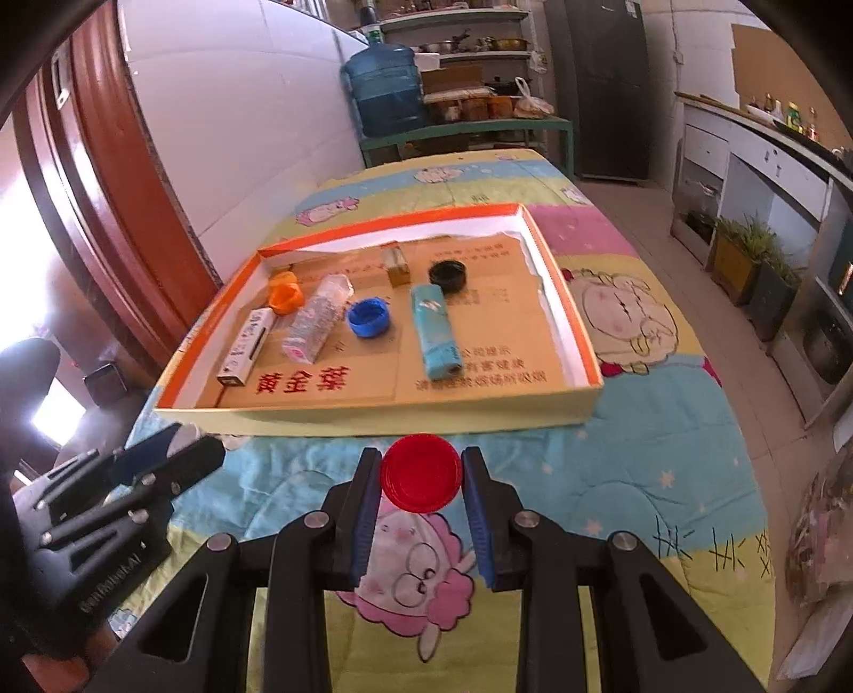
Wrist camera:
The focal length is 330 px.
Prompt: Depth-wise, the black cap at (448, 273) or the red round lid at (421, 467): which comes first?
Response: Pretty sure it's the red round lid.

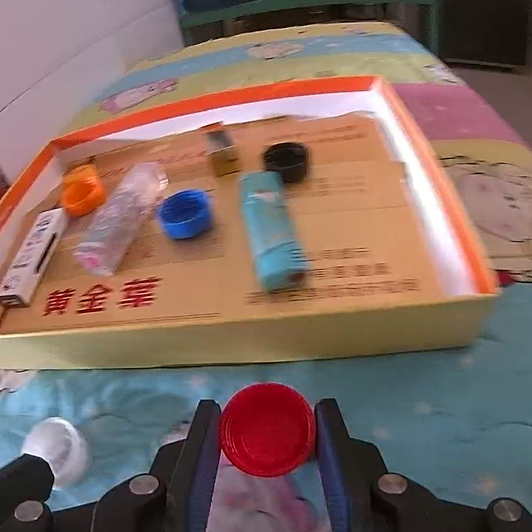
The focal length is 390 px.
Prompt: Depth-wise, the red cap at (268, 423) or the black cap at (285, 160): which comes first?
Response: Pretty sure it's the red cap.

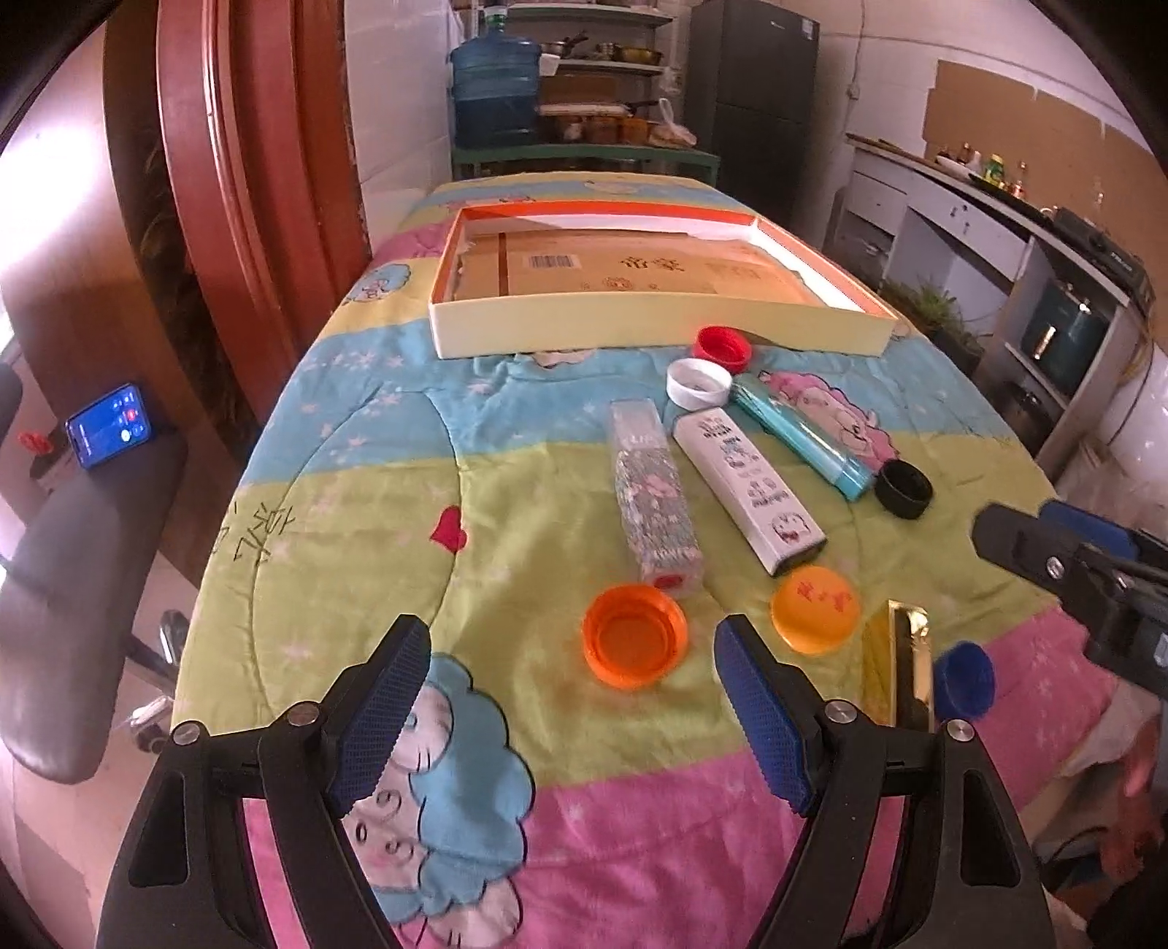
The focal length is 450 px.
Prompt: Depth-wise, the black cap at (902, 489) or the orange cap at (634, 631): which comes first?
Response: Pretty sure it's the orange cap.

